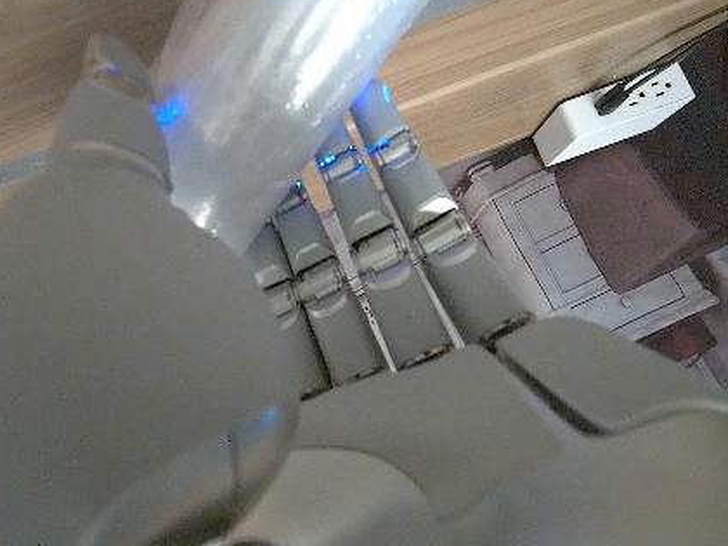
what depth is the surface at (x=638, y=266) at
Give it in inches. about 21.0 inches
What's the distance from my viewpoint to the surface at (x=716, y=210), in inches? about 22.0 inches
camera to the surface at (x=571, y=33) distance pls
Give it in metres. about 0.356 metres
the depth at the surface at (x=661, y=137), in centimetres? about 57.6 centimetres
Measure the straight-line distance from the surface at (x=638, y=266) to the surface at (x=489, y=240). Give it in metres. about 0.178 metres
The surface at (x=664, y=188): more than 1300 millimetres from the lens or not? no
